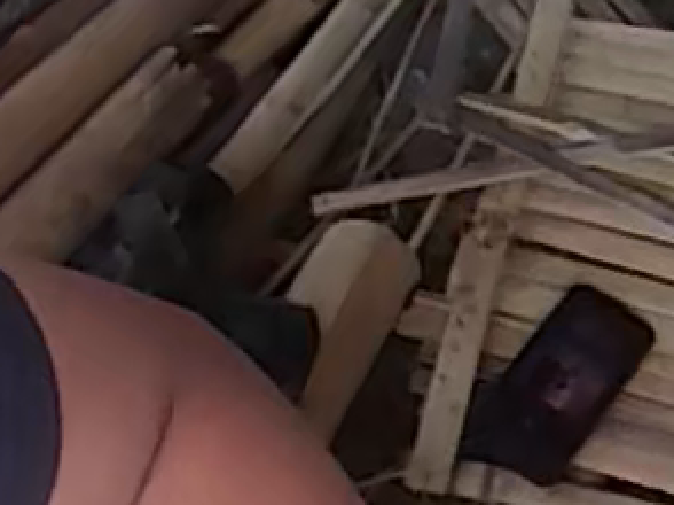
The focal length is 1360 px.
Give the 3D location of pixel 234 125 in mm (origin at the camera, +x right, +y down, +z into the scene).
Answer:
(-86, -108, 1152)

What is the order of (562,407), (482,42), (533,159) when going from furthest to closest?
(482,42), (533,159), (562,407)

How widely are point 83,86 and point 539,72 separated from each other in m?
0.404

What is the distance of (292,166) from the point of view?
3.807 ft

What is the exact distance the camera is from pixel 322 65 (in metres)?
1.203

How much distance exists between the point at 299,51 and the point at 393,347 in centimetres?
30.0

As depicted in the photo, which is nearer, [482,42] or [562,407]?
[562,407]

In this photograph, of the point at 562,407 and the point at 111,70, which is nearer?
the point at 562,407

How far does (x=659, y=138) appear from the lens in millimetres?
1139

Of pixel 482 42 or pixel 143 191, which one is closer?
pixel 143 191

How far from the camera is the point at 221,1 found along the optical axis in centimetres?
119.0

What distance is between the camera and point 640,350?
1.071 m

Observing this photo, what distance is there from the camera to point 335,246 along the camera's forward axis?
110.2 cm

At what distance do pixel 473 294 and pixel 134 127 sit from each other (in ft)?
1.011

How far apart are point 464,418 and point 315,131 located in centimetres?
29.5

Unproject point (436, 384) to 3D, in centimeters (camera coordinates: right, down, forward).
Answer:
(7.8, 10.1, 105.9)

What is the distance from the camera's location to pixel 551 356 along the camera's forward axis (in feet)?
3.445

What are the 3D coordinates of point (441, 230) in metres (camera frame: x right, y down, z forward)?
(0.094, -0.019, 1.224)

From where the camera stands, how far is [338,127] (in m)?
1.190

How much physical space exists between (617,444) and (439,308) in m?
0.174

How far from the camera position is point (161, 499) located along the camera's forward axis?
14.62 inches

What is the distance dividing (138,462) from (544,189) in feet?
2.638

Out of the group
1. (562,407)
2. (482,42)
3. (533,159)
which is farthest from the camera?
(482,42)
